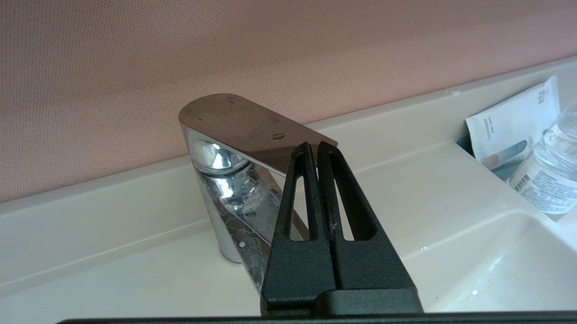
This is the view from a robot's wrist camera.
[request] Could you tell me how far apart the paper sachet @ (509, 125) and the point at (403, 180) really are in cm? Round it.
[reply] About 18 cm.
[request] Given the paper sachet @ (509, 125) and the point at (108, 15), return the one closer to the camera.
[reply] The point at (108, 15).
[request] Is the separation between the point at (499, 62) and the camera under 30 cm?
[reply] No.
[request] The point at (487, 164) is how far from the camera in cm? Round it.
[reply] About 41 cm.
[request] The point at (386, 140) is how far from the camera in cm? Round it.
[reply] About 36 cm.
